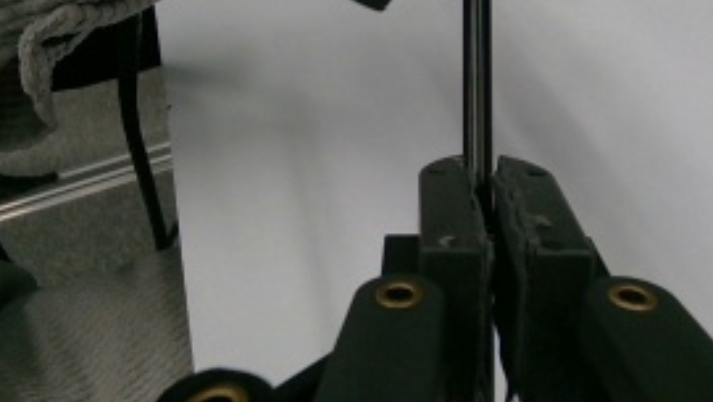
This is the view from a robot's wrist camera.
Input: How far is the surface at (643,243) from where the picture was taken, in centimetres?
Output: 20.7cm
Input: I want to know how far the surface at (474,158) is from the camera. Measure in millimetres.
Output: 98mm
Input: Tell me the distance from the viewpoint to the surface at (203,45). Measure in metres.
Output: 0.342m
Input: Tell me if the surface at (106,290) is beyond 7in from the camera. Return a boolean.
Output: true
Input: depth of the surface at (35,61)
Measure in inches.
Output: 8.6in
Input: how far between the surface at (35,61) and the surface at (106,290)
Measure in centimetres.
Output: 17.9cm
